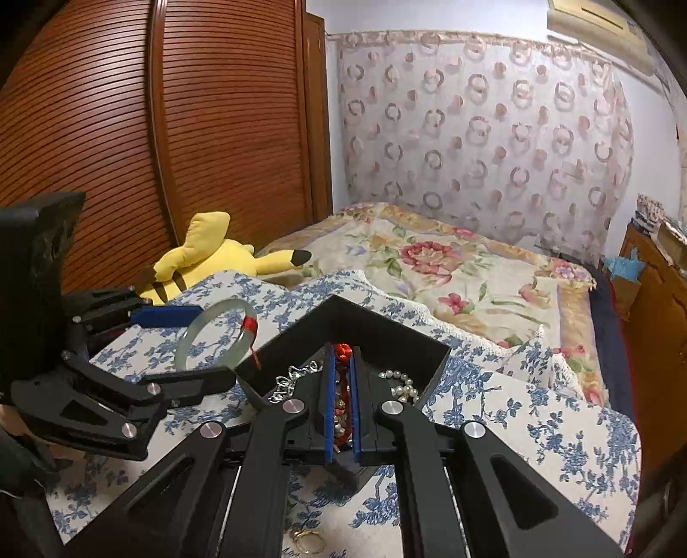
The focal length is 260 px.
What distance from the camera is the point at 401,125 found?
166.6 centimetres

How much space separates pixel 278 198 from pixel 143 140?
26.15 inches

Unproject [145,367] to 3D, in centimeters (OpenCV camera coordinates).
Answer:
(-24.8, 9.8, 25.5)

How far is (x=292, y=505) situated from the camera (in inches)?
5.77

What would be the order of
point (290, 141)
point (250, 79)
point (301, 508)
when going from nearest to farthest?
point (301, 508), point (250, 79), point (290, 141)

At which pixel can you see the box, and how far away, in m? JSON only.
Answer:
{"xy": [387, 339], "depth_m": 0.238}

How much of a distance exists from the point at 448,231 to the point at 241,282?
1083 mm

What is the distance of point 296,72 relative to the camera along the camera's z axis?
35.73 inches

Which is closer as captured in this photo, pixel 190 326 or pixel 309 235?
pixel 190 326

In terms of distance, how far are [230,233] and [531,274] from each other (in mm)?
1224

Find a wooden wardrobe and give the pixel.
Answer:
(129,129)

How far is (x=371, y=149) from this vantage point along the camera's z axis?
1.902 m

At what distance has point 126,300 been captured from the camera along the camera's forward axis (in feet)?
0.501

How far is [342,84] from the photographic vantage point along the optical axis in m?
1.681

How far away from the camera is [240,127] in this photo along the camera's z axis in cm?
82.0

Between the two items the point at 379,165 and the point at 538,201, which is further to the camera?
the point at 379,165

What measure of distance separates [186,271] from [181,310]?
51.2cm

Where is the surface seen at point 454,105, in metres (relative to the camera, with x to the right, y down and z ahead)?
(0.771, -1.270, 1.380)

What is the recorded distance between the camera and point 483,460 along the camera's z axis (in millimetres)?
52
